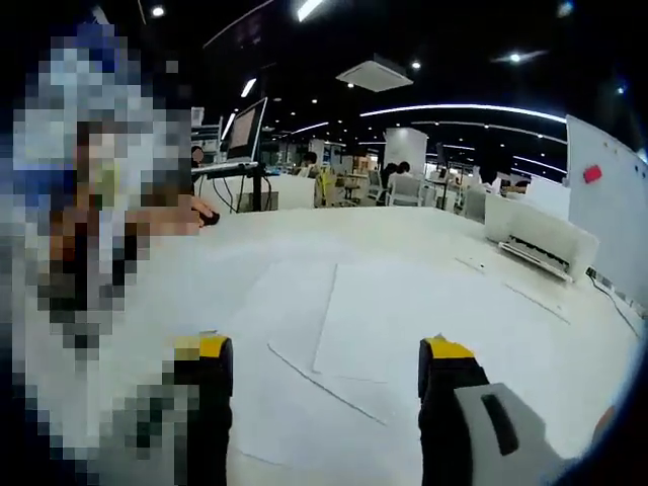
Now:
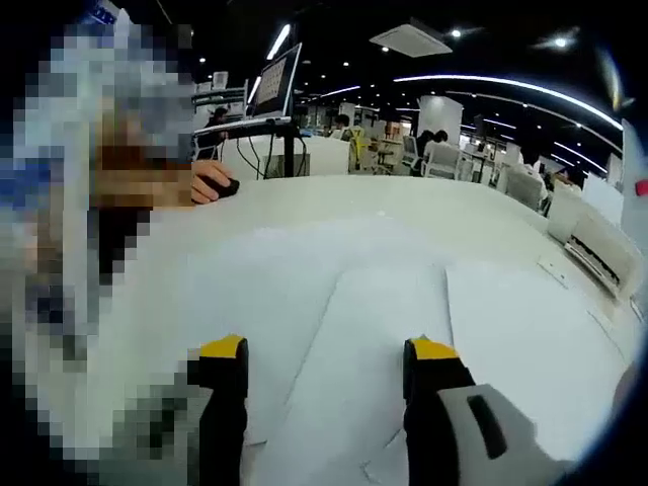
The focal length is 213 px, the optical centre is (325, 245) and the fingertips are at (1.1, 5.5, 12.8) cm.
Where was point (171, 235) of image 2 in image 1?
[170, 254]
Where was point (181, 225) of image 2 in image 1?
[179, 246]
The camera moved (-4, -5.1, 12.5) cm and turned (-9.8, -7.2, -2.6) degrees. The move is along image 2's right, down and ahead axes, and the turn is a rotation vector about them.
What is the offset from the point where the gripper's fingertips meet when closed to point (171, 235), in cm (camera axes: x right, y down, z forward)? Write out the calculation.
Match in image 1: (170, 254)
Lens distortion: too large to triangulate
Depth ≈ 23.1 cm
Right of the camera ≈ -20.6 cm
Down from the camera ≈ -1.4 cm
From the fingertips = (right, down, depth) - fingertips = (-20.6, -1.4, 23.1) - (1.1, 5.5, 12.8) = (-21.7, -6.9, 10.3) cm
Between the fingers? no
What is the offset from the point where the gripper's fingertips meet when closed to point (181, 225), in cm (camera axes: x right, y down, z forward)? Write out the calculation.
Match in image 1: (179, 246)
Lens distortion: too large to triangulate
Depth ≈ 25.5 cm
Right of the camera ≈ -20.7 cm
Down from the camera ≈ -2.9 cm
From the fingertips = (right, down, depth) - fingertips = (-20.7, -2.9, 25.5) - (1.1, 5.5, 12.8) = (-21.8, -8.4, 12.7) cm
Between the fingers? no
